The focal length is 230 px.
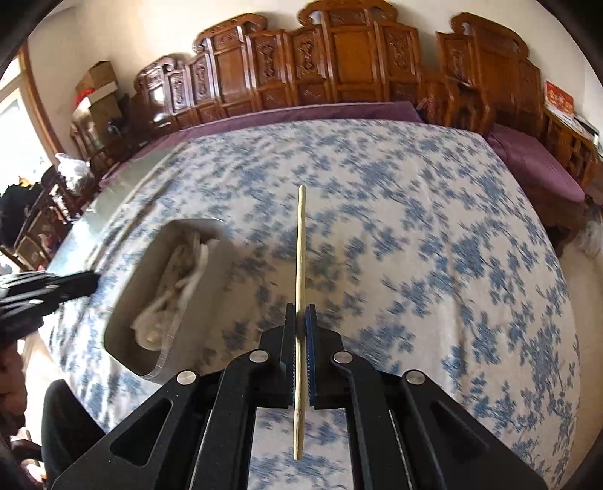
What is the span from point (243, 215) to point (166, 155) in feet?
1.929

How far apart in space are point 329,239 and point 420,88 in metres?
1.117

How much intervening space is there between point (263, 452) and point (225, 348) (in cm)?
11.8

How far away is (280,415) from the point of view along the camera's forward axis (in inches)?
6.92

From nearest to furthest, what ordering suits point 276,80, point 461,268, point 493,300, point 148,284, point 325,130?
point 493,300 → point 461,268 → point 148,284 → point 325,130 → point 276,80

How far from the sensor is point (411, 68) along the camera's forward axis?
30.73 inches

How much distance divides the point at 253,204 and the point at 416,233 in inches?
10.02

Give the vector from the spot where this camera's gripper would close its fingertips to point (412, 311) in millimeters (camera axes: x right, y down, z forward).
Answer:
(116, 23, 87)

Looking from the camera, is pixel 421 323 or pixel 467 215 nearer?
pixel 421 323

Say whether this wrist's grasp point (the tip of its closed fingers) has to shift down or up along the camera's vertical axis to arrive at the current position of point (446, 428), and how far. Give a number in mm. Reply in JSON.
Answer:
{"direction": "down", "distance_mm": 17}

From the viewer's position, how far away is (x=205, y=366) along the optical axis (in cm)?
21.6

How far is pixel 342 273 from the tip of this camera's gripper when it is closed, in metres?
0.141

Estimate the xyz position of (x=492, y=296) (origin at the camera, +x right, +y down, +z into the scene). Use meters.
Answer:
(0.226, 0.049, 0.199)

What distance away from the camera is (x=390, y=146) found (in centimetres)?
43.1

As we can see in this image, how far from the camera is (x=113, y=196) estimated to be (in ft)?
1.999

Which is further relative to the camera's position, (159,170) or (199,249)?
(159,170)

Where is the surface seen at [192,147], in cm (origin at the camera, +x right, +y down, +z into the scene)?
(-35.0, -34.7, 64.3)

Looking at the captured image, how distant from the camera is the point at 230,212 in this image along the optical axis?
1.216ft

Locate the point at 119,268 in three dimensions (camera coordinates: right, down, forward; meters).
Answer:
(-0.348, 0.027, 0.347)

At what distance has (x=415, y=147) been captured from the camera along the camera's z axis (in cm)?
41.8

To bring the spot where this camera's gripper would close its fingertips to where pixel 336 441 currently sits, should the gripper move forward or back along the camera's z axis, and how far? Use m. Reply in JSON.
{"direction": "forward", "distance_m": 0.023}

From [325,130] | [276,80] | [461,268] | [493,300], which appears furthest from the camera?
[276,80]

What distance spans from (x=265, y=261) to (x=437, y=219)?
0.246 m

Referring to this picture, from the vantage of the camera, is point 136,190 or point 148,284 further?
point 136,190

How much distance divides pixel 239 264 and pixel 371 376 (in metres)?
0.252

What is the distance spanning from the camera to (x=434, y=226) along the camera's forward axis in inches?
10.98

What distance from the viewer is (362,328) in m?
0.217
